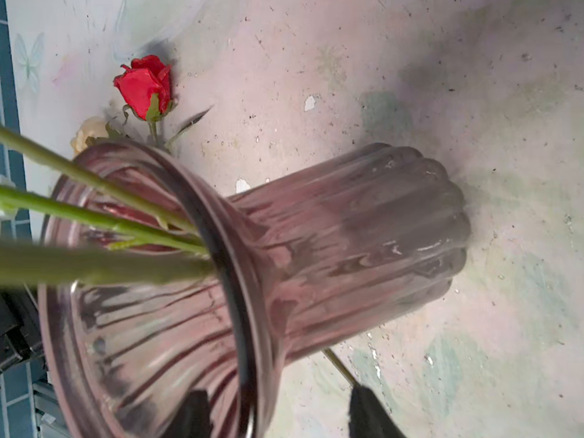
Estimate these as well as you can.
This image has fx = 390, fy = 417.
**How far is it, along the gripper's heading, from the fingertips to the red rose @ (146,79)? Measure in centimeters.**
32.5

**Relative to the hand, does the red rose @ (146,79) fall on the left or right?**
left

